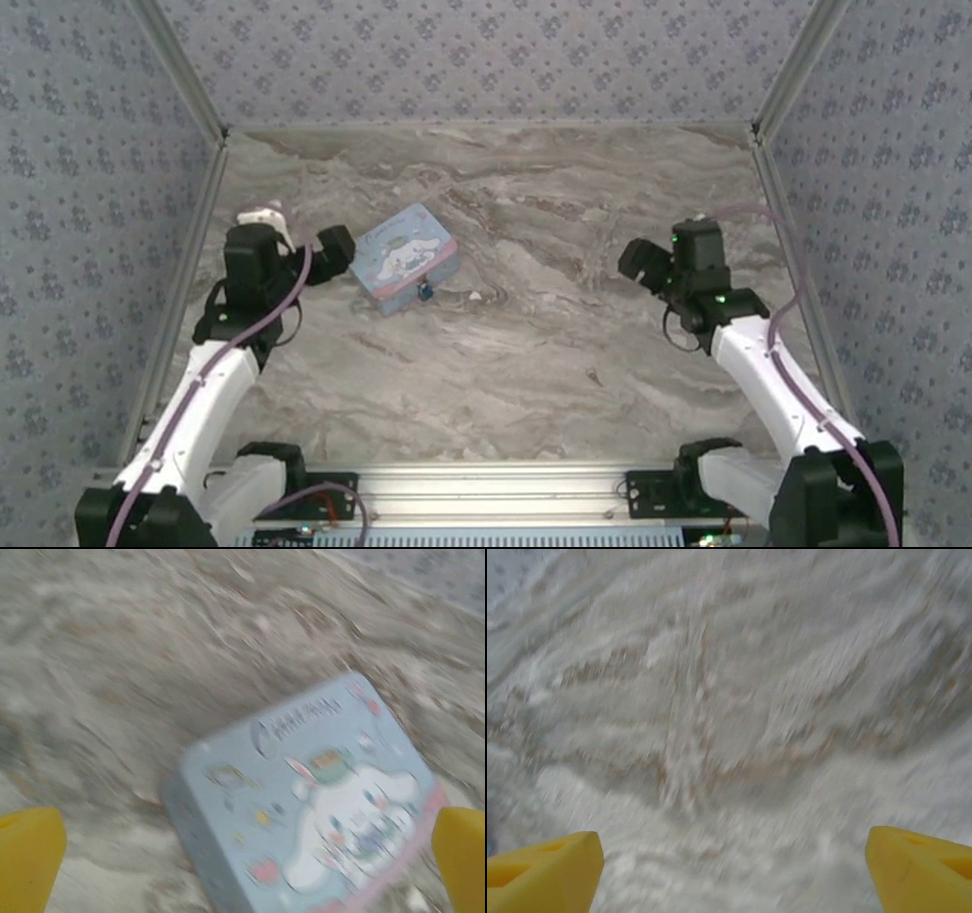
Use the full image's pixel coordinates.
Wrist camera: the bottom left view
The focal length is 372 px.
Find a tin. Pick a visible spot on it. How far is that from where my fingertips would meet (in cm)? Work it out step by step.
Where the fingertips would meet: at (247, 828), depth ≈ 9.3 cm
Tin: at (313, 801), depth ≈ 22.9 cm
Ahead = object depth − fingertip depth = 22.9 − 9.3 = 13.6 cm
Right of the fingertips ≈ 4.3 cm
Down from the fingertips ≈ 3.5 cm
Total distance = √(ahead² + right² + down²) = √(13.6² + 4.3² + 3.5²) = 14.7 cm
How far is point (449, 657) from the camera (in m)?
0.50
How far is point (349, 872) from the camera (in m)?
0.22
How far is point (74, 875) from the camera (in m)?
0.23
